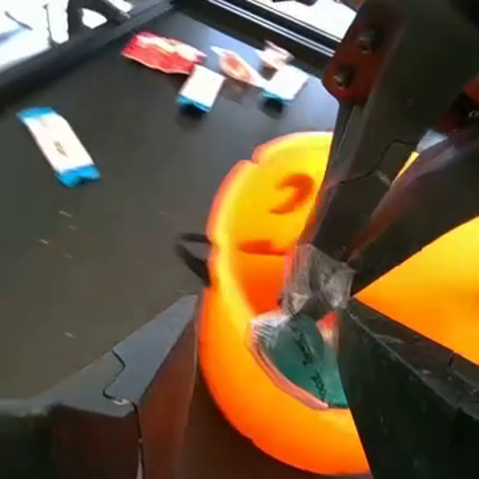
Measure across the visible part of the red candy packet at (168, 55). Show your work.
Physical size ≈ 8.6 cm
Endpoints: (128, 43), (195, 64)
Size in pixels = sqrt((195 - 128)^2 + (64 - 43)^2) = 70 px
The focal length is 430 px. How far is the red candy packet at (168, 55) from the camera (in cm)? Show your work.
Distance = focal length * physical size / size in pixels = 430 * 8.6 / 70 = 52.8 cm
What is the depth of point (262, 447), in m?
0.26
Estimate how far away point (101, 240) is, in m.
0.34
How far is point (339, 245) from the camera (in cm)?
11.1
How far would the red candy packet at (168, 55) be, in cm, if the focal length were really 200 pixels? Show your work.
Distance = focal length * physical size / size in pixels = 200 * 8.6 / 70 = 24.6 cm
